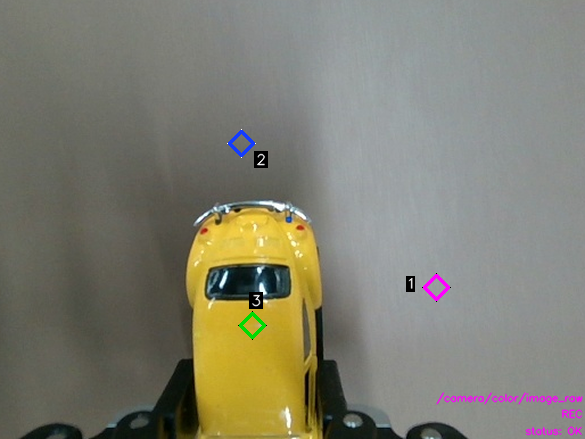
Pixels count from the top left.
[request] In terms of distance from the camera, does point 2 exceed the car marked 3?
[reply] yes
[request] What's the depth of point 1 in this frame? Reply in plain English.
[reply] The distance between the camera and point 1 comes out to 18.4 cm.
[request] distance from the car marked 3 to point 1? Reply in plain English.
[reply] The real-world distance between the car marked 3 and point 1 is approximately 9.2 cm.
